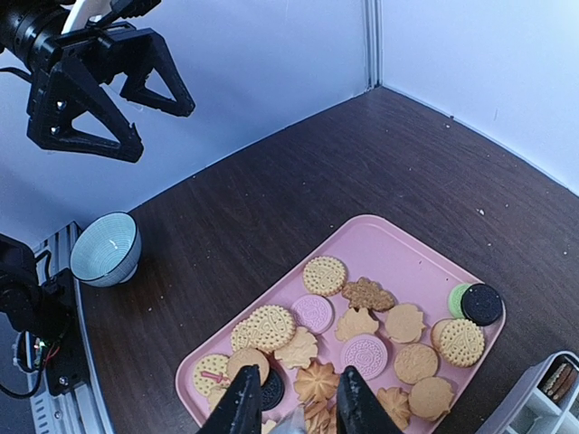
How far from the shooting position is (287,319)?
28.4cm

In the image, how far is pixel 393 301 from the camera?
295 millimetres

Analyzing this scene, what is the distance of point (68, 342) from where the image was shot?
301mm

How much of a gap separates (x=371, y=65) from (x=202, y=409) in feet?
2.365

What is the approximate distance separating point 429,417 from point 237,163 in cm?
45.2

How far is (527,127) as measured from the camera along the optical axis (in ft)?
1.360

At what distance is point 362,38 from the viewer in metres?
0.595

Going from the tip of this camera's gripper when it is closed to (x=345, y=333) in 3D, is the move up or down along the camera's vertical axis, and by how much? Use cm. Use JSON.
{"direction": "down", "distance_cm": 5.9}

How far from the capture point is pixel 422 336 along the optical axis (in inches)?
10.68

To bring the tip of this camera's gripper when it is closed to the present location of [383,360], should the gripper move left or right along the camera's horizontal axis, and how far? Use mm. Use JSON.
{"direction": "right", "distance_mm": 80}

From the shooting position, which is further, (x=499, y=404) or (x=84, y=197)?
(x=84, y=197)

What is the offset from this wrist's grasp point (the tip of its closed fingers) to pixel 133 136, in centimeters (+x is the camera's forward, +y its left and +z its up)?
(7.7, 10.1, 10.3)

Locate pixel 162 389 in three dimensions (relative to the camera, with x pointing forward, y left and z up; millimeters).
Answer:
(270, 140, -186)

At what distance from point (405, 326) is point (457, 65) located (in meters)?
0.487

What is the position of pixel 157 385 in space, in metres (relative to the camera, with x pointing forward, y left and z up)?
(0.273, 0.146, -0.184)

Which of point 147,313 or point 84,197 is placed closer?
point 147,313

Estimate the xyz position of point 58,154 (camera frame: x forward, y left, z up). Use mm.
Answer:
(392, 384, 99)

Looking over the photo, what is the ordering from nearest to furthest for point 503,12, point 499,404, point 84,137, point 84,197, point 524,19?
point 84,137
point 499,404
point 524,19
point 503,12
point 84,197

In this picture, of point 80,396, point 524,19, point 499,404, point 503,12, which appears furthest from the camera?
point 503,12

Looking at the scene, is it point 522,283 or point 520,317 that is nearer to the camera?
point 520,317

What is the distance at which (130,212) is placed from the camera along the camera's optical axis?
46.5 cm

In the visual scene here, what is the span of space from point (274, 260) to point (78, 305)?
11.56 inches

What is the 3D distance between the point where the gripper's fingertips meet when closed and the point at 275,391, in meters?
0.190

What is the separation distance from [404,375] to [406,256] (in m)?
0.141

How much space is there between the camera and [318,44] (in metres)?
0.554

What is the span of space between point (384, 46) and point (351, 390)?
0.703 metres

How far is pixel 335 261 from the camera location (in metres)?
0.337
